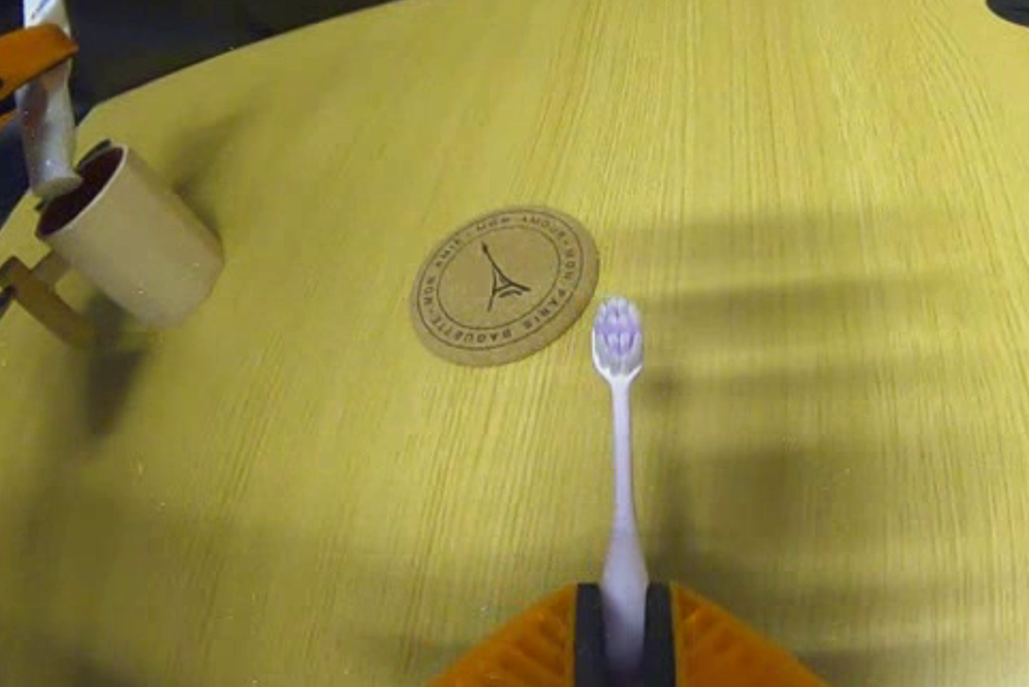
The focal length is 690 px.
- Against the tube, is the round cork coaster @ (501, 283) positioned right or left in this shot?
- right
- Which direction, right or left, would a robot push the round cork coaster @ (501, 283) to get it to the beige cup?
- left
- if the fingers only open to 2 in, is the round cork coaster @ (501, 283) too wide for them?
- yes
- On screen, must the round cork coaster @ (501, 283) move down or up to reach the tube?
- up
